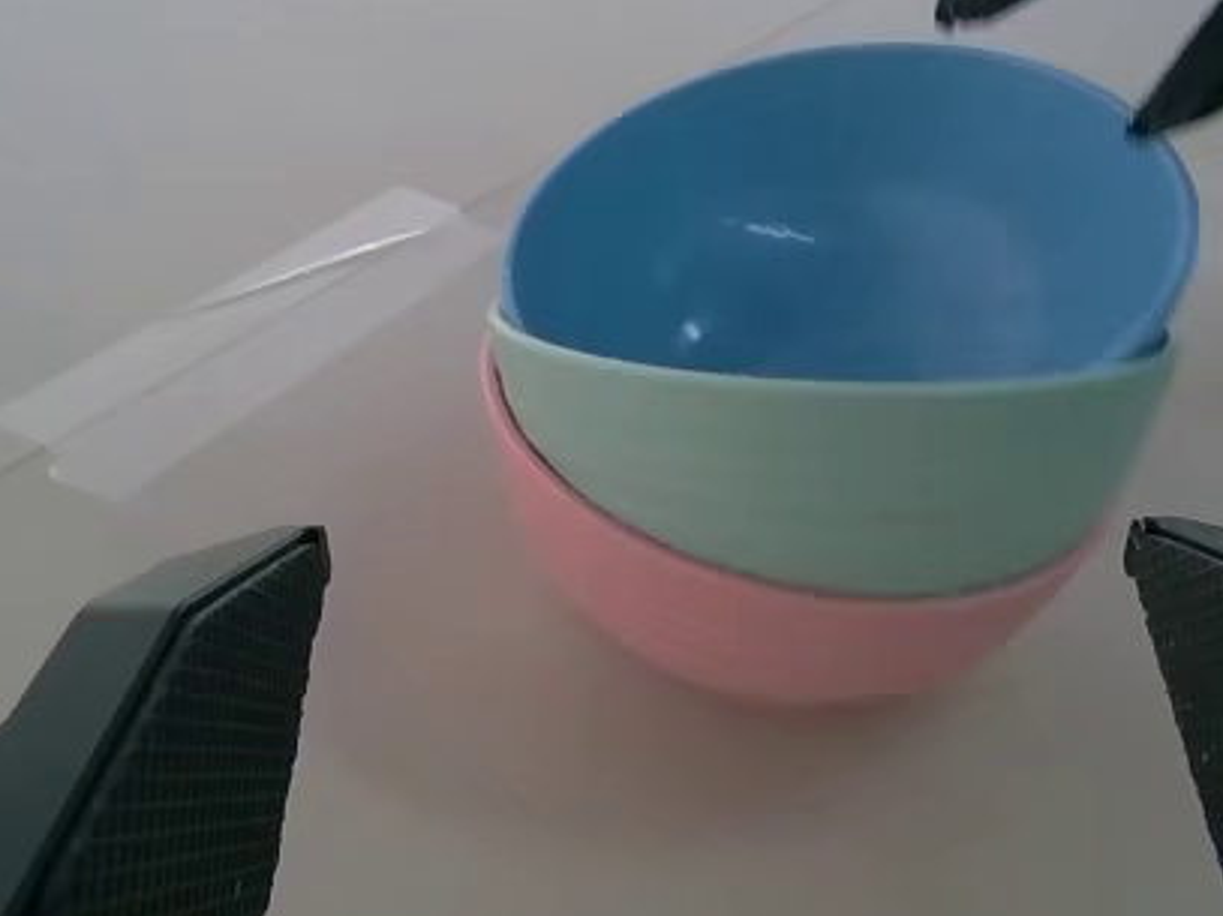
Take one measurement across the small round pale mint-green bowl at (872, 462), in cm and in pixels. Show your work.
True size ≈ 10.2 cm
Endpoints: (536, 446), (1124, 475)
Size in pixels = √((1124 - 536)² + (475 - 446)²) = 589 px
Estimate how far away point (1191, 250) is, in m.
0.22
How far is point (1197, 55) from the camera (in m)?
0.22
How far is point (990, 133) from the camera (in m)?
0.26
